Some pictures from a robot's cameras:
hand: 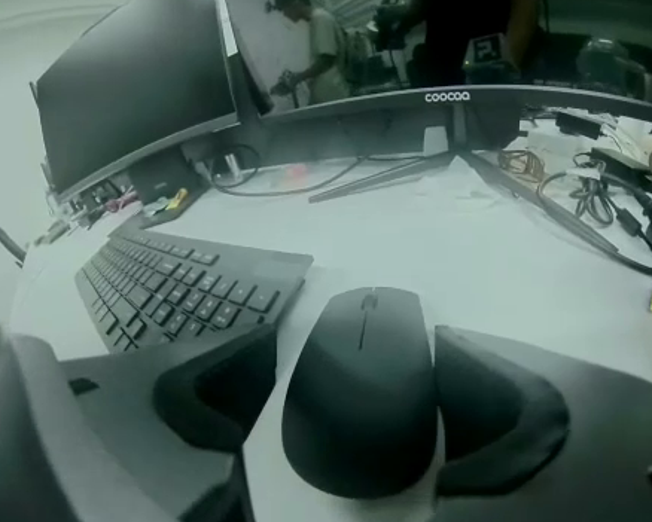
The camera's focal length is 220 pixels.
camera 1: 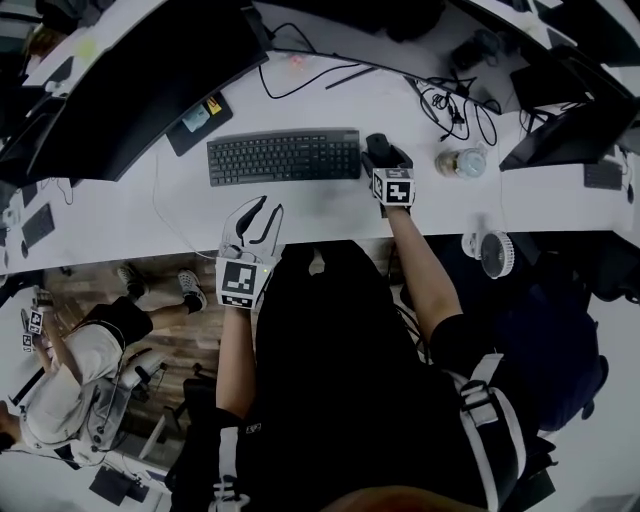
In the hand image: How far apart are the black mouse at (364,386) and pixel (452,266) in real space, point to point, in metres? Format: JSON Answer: {"estimate_m": 0.106}
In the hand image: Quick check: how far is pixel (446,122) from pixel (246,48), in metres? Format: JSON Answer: {"estimate_m": 0.333}
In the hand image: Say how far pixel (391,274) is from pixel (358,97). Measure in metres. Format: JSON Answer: {"estimate_m": 0.203}
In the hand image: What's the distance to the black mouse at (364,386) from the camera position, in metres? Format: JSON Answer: {"estimate_m": 0.091}
